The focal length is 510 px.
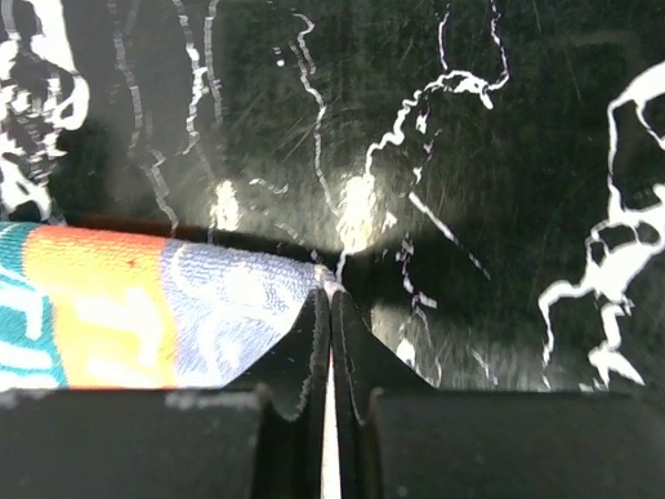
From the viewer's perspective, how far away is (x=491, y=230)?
136 millimetres

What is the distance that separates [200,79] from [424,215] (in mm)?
83

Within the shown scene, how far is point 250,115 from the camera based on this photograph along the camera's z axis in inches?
6.12

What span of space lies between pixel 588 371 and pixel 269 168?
0.109 meters

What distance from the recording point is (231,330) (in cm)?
16.7

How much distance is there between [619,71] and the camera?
0.114 m

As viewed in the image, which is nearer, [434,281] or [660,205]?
[660,205]

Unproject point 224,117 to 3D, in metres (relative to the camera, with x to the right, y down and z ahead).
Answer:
(-0.034, -0.042, 0.159)

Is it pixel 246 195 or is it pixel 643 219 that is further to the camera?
pixel 246 195

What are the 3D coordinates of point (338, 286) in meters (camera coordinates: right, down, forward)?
(0.002, 0.011, 0.153)

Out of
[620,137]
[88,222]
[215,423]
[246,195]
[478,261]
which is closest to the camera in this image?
[215,423]

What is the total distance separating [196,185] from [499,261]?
0.331 feet

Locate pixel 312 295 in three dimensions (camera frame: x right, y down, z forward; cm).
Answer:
(-0.5, 1.3, 14.0)

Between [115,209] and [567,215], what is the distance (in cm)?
15.5

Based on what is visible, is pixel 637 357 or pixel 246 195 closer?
pixel 637 357

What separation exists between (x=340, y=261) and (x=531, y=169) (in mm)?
61

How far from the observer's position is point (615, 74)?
0.375 ft

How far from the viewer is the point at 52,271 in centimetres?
18.4

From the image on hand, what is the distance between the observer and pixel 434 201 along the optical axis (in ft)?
0.459

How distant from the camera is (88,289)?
0.592 feet

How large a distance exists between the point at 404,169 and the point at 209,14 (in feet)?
0.250

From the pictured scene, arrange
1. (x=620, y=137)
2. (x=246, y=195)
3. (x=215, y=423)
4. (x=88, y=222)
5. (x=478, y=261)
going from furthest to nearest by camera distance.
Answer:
1. (x=88, y=222)
2. (x=246, y=195)
3. (x=478, y=261)
4. (x=620, y=137)
5. (x=215, y=423)

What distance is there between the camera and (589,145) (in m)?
0.121
